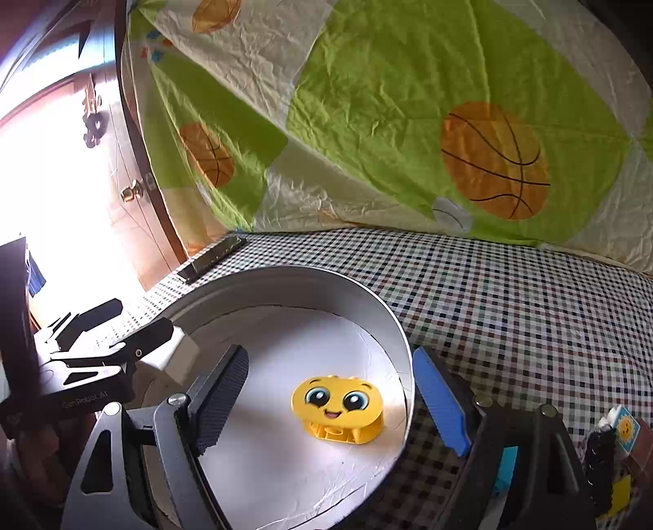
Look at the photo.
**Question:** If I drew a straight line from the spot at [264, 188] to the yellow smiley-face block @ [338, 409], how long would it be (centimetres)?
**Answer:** approx. 41 cm

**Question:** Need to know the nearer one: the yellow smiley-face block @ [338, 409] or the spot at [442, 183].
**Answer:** the yellow smiley-face block @ [338, 409]

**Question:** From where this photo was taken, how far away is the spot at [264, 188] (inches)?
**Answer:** approx. 17 in

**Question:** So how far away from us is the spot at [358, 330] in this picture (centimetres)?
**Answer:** approx. 24 cm

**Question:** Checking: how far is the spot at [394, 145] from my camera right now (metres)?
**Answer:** approx. 0.29 m

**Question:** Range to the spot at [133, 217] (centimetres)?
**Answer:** approx. 69 cm

